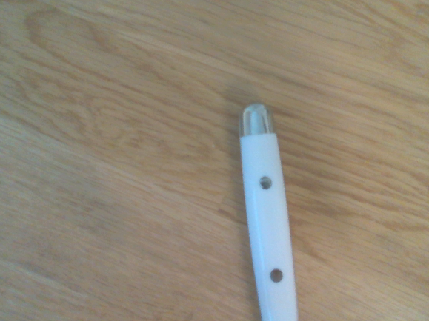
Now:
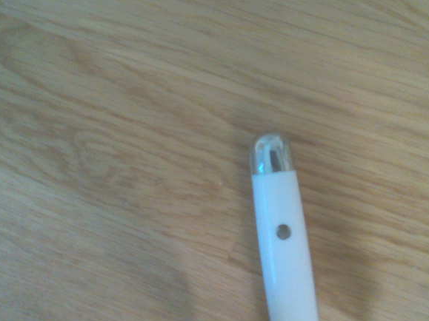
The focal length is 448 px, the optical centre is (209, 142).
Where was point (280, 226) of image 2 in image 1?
[262, 178]
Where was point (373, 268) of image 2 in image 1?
[338, 219]
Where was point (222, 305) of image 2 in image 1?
[212, 249]
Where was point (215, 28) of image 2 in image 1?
[212, 18]
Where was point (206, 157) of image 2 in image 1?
[202, 124]
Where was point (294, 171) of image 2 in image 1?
[275, 134]
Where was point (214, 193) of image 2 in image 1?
[208, 154]
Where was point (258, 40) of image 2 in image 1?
[247, 29]
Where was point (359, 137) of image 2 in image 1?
[329, 111]
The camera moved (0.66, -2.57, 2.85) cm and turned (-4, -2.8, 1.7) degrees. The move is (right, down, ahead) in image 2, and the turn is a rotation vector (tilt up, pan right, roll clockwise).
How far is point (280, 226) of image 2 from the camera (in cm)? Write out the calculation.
In image 1: (262, 178)
Lens distortion: small
Corrected for the turn = (262, 178) rotated by (4, 2.8, -1.7) degrees = (285, 145)
Shift in y = 145 - 226 = -81 px
Pixels from centre = 145 - 142 = 3 px
Depth = (focal length × move down - pixels from centre × move ahead) / shift = (448 × (-2.57) - 3 × 2.85) / (-81) = (-1151.36 - 8.55) / (-81) = -1159.91 / (-81) = 14.3 cm
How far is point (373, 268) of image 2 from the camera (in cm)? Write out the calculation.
In image 1: (338, 219)
Lens distortion: small
Corrected for the turn = (338, 219) rotated by (4, 2.8, -1.7) degrees = (363, 184)
Shift in y = 184 - 268 = -84 px
Pixels from centre = 184 - 142 = 42 px
Depth = (focal length × move down - pixels from centre × move ahead) / shift = (448 × (-2.57) - 42 × 2.85) / (-84) = (-1151.36 - 119.7) / (-84) = -1271.06 / (-84) = 15.1 cm
